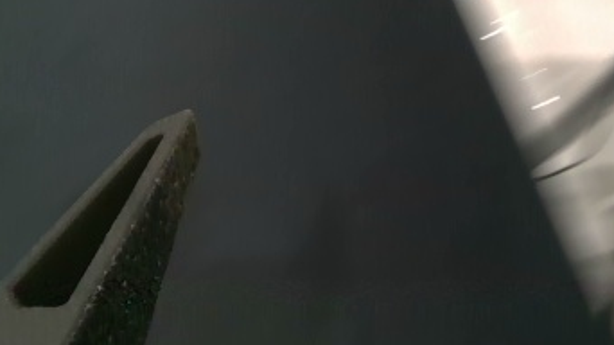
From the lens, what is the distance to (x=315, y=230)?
1.076 feet

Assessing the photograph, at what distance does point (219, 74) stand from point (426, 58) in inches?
5.79

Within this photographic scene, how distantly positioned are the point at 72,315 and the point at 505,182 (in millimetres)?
335

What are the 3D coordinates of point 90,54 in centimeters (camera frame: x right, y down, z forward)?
(-12.4, -6.8, 35.0)

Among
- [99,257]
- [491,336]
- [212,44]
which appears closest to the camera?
[99,257]

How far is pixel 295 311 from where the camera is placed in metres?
0.305

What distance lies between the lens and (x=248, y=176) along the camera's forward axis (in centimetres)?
33.4

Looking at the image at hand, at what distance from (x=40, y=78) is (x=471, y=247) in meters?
0.264

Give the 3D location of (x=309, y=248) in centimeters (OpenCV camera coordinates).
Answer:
(0.2, 4.2, 32.3)

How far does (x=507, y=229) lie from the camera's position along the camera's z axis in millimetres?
357

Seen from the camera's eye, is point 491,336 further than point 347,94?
No

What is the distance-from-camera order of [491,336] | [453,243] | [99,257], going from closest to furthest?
1. [99,257]
2. [491,336]
3. [453,243]

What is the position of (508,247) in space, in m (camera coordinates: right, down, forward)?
(0.126, 0.046, 0.352)

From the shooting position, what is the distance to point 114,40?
35.8 centimetres

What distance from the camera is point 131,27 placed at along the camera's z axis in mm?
365

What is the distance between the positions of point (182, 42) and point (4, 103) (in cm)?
10.3

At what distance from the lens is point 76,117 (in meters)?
0.330

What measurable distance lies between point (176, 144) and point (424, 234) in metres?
0.250

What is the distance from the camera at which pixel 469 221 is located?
0.353 m

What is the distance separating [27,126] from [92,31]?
7.2 centimetres

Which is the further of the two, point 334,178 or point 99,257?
point 334,178

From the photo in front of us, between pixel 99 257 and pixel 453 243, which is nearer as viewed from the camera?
pixel 99 257

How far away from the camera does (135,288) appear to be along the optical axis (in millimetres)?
97
